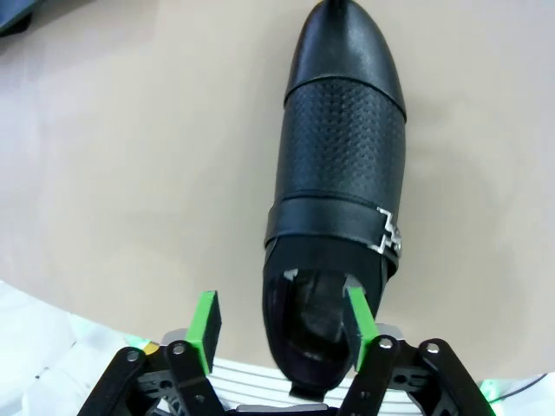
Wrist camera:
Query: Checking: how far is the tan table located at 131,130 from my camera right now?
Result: 265 mm.
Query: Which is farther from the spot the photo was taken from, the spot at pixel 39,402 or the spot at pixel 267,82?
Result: The spot at pixel 39,402.
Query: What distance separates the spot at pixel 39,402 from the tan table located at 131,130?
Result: 477 mm.
